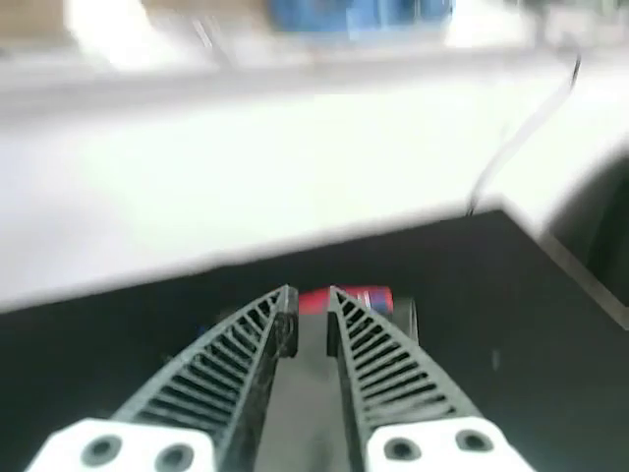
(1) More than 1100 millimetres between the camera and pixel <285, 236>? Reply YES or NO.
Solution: NO.
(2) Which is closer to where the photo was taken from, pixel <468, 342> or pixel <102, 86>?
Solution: Pixel <102, 86> is nearer.
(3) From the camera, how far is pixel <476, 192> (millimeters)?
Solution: About 678 millimetres from the camera.
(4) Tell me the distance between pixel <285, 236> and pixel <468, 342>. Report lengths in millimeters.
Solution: Close to 259 millimetres.
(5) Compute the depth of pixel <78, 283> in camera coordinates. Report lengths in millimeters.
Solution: Approximately 537 millimetres.
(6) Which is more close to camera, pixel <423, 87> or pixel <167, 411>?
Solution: Pixel <167, 411> is closest.
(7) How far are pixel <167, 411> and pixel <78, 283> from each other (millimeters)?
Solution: About 519 millimetres apart.
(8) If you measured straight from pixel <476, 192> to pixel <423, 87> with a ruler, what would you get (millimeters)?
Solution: The distance is about 224 millimetres.
